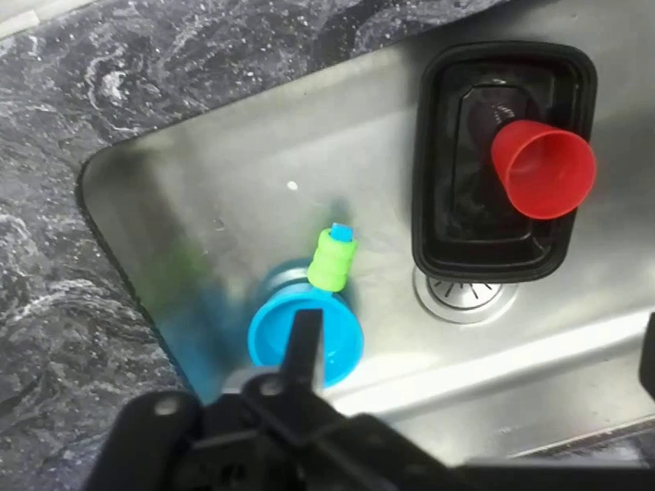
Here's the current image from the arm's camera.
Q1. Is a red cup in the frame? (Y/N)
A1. Y

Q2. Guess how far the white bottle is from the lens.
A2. The camera can't see the white bottle from here.

